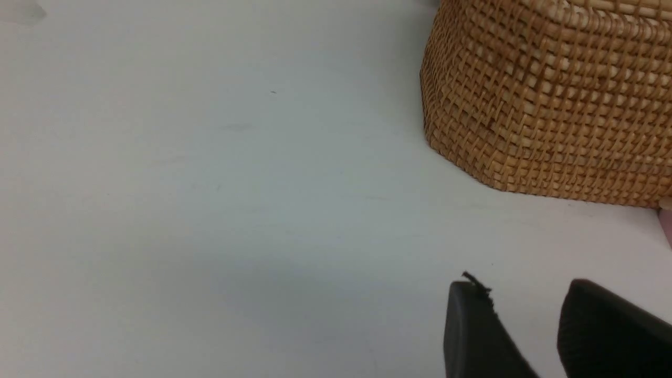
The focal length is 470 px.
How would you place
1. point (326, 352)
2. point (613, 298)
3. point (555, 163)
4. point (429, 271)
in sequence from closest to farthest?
1. point (613, 298)
2. point (326, 352)
3. point (429, 271)
4. point (555, 163)

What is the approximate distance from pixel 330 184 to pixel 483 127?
0.318 feet

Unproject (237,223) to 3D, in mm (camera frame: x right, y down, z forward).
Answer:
(-54, 15, 250)

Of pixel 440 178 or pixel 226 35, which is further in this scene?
pixel 226 35

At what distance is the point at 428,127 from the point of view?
32.4 centimetres

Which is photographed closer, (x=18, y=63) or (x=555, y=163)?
(x=555, y=163)

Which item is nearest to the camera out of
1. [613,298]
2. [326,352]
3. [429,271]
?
[613,298]

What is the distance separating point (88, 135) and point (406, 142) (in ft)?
0.648

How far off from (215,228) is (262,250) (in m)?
0.028

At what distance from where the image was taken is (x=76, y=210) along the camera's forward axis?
24.1cm

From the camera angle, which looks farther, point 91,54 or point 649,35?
point 91,54

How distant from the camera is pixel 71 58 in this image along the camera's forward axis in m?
0.333

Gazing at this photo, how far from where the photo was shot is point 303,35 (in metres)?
0.407

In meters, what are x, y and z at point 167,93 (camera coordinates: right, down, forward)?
(-0.115, -0.069, 0.322)

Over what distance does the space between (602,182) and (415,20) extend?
0.252m

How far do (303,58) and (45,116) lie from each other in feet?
0.611

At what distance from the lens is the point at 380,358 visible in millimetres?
208

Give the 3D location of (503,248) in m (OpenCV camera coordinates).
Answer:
(0.092, 0.030, 0.265)

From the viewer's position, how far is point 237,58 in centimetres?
36.7

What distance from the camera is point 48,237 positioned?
8.96 inches

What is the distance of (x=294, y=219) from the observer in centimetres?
25.8

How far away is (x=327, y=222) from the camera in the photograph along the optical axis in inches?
10.24

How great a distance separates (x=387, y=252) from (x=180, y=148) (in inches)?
5.44
